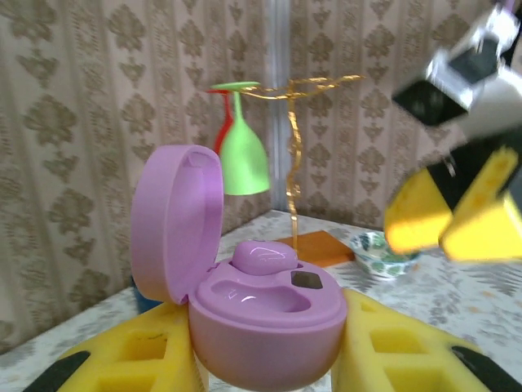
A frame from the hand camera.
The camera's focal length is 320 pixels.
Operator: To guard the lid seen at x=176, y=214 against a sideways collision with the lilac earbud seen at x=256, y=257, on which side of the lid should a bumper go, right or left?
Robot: right
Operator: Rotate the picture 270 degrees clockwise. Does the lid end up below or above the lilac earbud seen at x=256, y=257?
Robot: below
